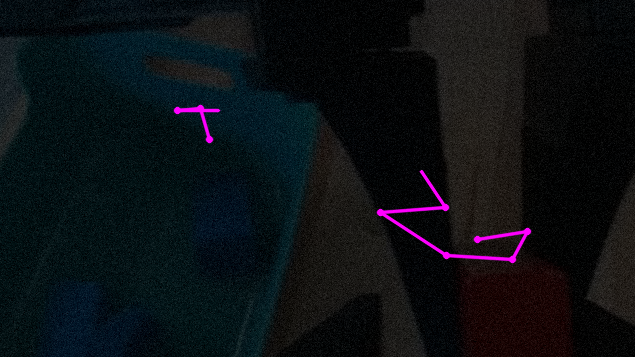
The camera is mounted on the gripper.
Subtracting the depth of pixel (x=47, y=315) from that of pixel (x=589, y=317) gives -22.4 cm.
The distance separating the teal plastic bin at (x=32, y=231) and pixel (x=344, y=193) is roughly 16.1 cm.
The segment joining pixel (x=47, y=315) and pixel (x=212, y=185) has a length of 10.0 cm.
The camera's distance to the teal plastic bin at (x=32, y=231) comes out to 33.7 cm.
